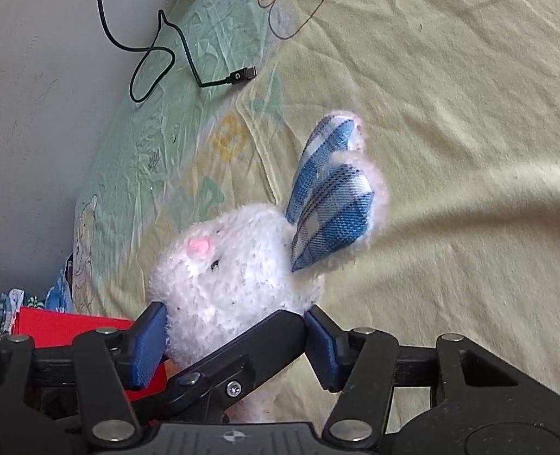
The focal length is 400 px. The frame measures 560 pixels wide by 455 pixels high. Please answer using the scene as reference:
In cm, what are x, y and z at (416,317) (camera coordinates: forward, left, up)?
(16.0, -5.8, -3.7)

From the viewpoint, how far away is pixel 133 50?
0.510 m

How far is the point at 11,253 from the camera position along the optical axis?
0.853 metres

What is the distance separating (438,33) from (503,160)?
72 mm

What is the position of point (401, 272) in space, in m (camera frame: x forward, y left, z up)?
(0.170, -0.053, -0.019)

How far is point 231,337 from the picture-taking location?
125 mm

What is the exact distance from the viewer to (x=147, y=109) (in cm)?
47.8

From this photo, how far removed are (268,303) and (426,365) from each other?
0.057 metres

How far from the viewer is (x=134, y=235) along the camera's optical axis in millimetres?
437

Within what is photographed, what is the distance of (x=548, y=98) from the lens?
0.124 m

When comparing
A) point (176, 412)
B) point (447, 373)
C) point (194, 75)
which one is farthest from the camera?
point (194, 75)

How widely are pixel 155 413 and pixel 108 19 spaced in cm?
54.5

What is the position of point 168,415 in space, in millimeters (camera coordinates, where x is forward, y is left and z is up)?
(98, 29, -51)

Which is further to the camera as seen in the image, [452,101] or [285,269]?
[452,101]

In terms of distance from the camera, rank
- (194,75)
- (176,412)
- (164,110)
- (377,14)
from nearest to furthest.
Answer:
1. (176,412)
2. (377,14)
3. (194,75)
4. (164,110)

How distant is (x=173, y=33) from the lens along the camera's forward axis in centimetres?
45.3

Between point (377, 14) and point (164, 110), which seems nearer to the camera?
point (377, 14)

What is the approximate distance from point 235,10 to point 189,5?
0.134 metres

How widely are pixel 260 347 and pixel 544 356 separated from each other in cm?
9.8

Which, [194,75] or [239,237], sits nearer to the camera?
[239,237]

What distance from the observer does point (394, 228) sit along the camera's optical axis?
177 mm

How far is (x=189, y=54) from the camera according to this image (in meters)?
0.388

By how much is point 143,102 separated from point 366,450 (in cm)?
52.3
